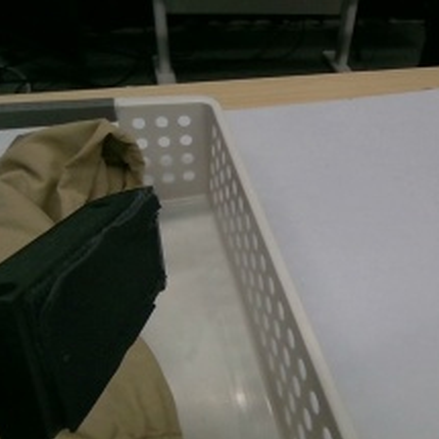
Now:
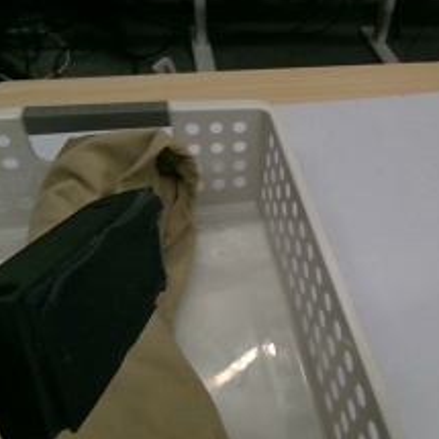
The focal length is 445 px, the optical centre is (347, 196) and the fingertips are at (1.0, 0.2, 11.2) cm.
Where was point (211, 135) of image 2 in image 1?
[157, 129]
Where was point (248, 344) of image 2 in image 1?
[204, 343]
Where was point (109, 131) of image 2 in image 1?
[56, 126]
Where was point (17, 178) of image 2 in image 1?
out of view
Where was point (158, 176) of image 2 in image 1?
[104, 166]
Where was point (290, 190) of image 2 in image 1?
[235, 181]
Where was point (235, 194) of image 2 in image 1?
[185, 188]
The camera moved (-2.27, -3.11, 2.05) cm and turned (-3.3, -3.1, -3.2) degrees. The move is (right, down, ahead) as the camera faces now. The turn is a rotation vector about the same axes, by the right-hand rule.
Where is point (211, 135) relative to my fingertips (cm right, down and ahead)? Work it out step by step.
In image 1: (157, 129)
Lens distortion: small
Corrected for the turn = (157, 129) rotated by (3.3, 3.1, 3.2) degrees = (188, 94)
Shift in y = 94 - 135 = -41 px
Pixels from centre = 94 - 196 = -102 px
Depth = (focal length × move down - pixels from centre × move ahead) / shift = (445 × (-3.11) - (-102) × 2.05) / (-41) = (-1383.95 - (-209.1)) / (-41) = -1174.85 / (-41) = 28.7 cm
Right of the camera = (x - centre x) × depth / focal length = (211 - 347) × 28.7 / 445 = -8.8 cm
Down from the camera = (y - centre y) × depth / focal length = (135 - 196) × 28.7 / 445 = -3.9 cm
From the fingertips = (right, down, depth) - fingertips = (-8.8, -3.9, 28.7) - (1.0, 0.2, 11.2) = (-9.8, -4.1, 17.5) cm
Is that point where the fingertips would close? no
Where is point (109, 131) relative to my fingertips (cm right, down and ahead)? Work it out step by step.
In image 1: (56, 126)
Lens distortion: small
Corrected for the turn = (56, 126) rotated by (3.3, 3.1, 3.2) degrees = (91, 87)
Shift in y = 87 - 131 = -44 px
Pixels from centre = 87 - 196 = -109 px
Depth = (focal length × move down - pixels from centre × move ahead) / shift = (445 × (-3.11) - (-109) × 2.05) / (-44) = (-1383.95 - (-223.45)) / (-44) = -1160.5 / (-44) = 26.4 cm
Right of the camera = (x - centre x) × depth / focal length = (109 - 347) × 26.4 / 445 = -14.1 cm
Down from the camera = (y - centre y) × depth / focal length = (131 - 196) × 26.4 / 445 = -3.9 cm
From the fingertips = (right, down, depth) - fingertips = (-14.1, -3.9, 26.4) - (1.0, 0.2, 11.2) = (-15.1, -4.1, 15.2) cm
Is that point where the fingertips would close? no
